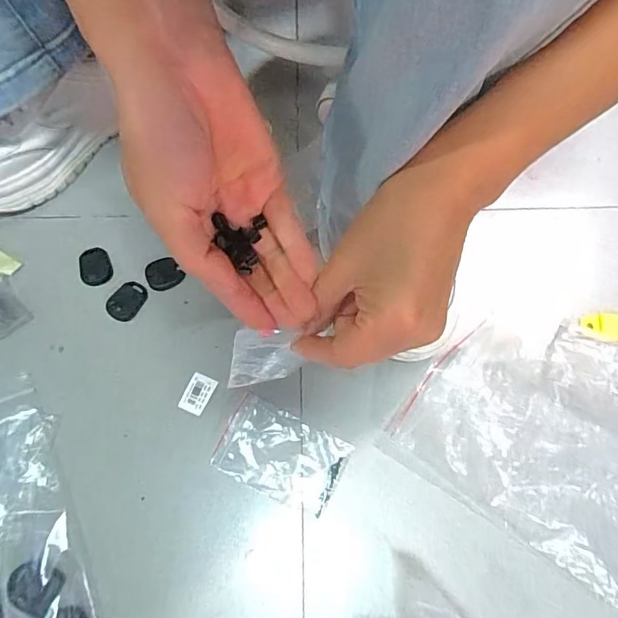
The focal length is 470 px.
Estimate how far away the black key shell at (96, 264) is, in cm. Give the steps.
Opposite edges: (96, 247), (96, 286)
Actual span ≈ 3.8 cm
Apparent span = 286 - 247 = 39 px
Depth = focal length · actual span / apparent span = 470 · 3.8 / 39 = 45.8 cm
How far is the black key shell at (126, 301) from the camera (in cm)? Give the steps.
Opposite edges: (111, 317), (143, 286)
Actual span ≈ 4.3 cm
Apparent span = √((143 - 111)² + (317 - 286)²) = 45 px
Depth = focal length · actual span / apparent span = 470 · 4.3 / 45 = 44.9 cm
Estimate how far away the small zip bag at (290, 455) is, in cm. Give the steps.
Opposite edges: (225, 427), (337, 482)
Actual span ≈ 10.6 cm
Apparent span = √((337 - 225)² + (482 - 427)²) = 125 px
Depth = focal length · actual span / apparent span = 470 · 10.6 / 125 = 39.9 cm
